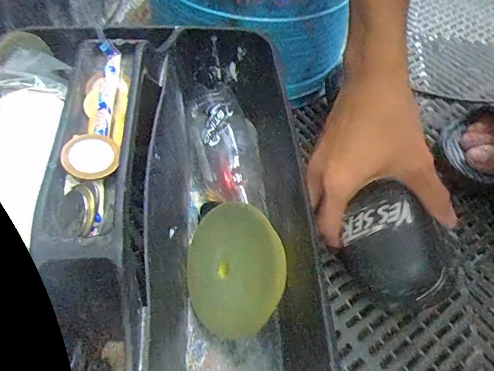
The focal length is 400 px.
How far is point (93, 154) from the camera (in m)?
0.21
